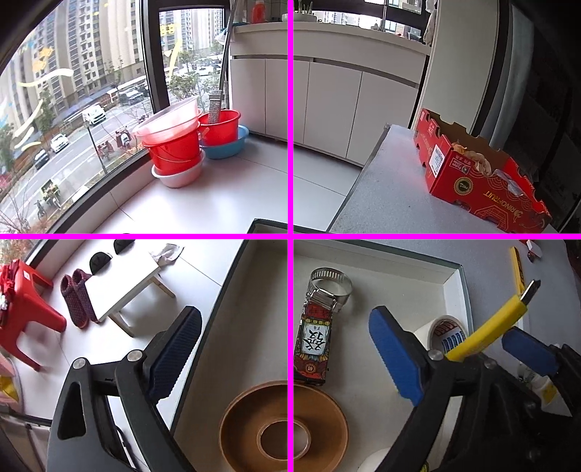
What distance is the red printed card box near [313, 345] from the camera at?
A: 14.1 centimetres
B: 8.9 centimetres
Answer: A
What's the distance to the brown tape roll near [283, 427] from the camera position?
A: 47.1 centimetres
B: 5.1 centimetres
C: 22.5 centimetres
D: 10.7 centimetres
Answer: D
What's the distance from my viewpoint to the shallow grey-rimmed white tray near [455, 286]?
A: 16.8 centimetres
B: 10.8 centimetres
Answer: A
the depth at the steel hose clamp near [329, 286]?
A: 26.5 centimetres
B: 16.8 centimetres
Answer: B
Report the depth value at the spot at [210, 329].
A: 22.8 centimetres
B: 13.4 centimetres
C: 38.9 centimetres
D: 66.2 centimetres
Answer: B
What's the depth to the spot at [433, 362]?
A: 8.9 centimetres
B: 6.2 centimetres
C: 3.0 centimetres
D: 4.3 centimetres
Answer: B
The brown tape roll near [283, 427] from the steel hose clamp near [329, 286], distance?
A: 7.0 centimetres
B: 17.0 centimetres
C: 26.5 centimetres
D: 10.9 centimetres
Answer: D
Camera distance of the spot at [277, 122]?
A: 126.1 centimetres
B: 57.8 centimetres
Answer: A
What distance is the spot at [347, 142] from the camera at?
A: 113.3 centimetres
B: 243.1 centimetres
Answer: A
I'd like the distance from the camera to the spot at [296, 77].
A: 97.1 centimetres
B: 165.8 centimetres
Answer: A
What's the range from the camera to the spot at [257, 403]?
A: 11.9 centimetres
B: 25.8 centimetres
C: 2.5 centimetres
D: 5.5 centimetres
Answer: A
